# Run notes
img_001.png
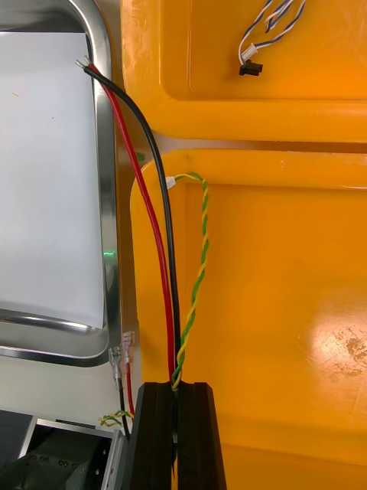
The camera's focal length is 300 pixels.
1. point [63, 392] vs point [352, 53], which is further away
My answer is point [63, 392].
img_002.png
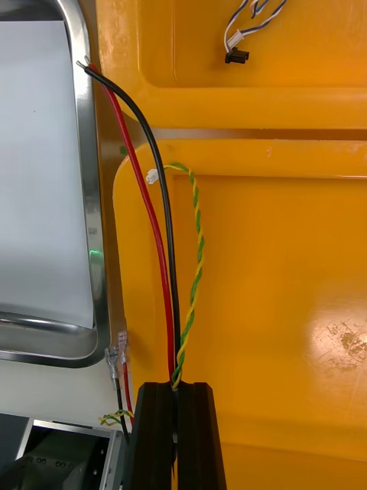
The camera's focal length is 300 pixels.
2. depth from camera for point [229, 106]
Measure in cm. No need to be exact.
12 centimeters or so.
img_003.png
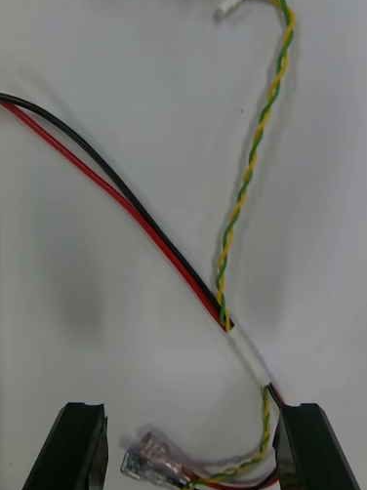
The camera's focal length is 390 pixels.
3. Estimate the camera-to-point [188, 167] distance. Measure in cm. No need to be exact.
10 centimeters.
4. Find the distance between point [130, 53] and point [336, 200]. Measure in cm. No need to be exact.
Straight line: 7 centimeters.
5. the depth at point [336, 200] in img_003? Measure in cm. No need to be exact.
11 centimeters or so.
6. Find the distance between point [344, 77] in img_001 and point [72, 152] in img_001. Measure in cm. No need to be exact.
About 17 centimeters, straight-line.
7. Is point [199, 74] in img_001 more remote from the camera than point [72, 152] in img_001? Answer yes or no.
no
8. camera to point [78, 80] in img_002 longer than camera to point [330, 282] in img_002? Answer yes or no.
no
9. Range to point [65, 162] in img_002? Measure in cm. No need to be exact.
I'd estimate 20 centimeters.
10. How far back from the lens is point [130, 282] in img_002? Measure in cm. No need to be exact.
16 centimeters.
